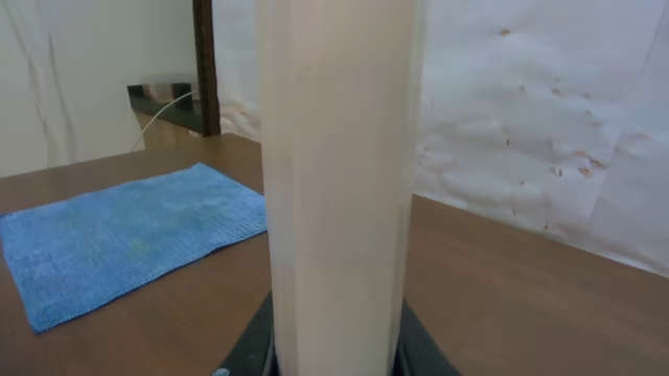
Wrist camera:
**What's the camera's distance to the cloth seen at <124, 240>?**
Roughly 43 cm

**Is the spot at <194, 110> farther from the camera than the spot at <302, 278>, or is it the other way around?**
The spot at <194, 110>

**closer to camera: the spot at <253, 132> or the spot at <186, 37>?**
The spot at <253, 132>

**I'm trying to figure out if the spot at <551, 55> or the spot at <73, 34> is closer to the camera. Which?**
The spot at <551, 55>

